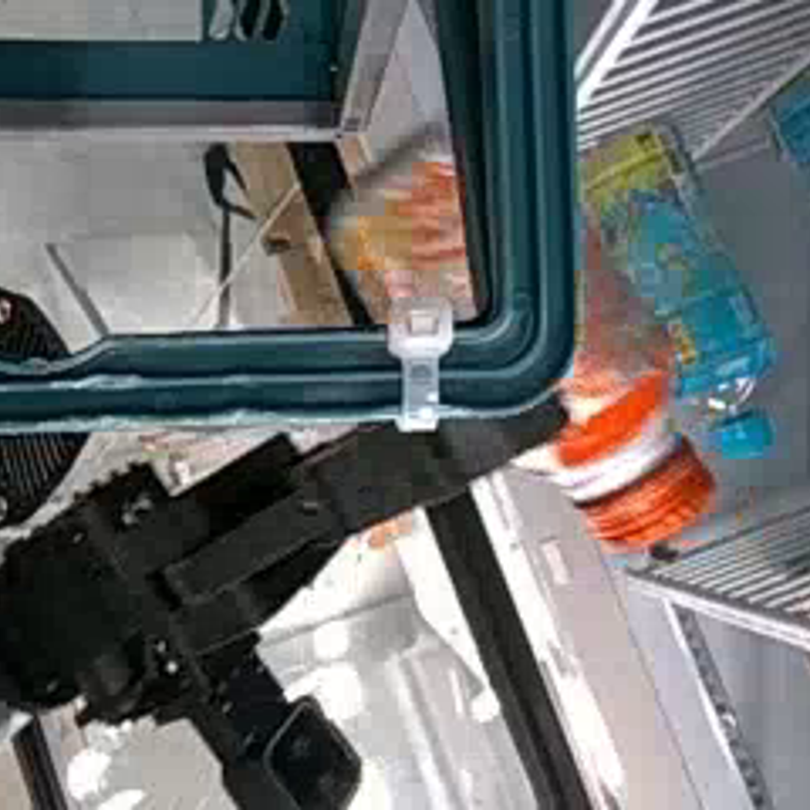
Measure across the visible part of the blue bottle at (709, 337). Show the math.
Real span: about 20.1 cm
Edges: (618, 140), (763, 453)
Span in pixels = sqrt((763 - 618)^2 + (453 - 140)^2) = 345 px
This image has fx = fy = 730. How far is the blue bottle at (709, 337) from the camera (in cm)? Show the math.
Distance from the camera = focal length * real span / span in pixels = 730 * 20.1 / 345 = 42.5 cm
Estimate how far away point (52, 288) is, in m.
0.745
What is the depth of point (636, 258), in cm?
43.2
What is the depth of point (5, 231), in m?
0.756
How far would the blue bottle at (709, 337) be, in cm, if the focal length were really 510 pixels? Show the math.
Distance from the camera = focal length * real span / span in pixels = 510 * 20.1 / 345 = 29.7 cm
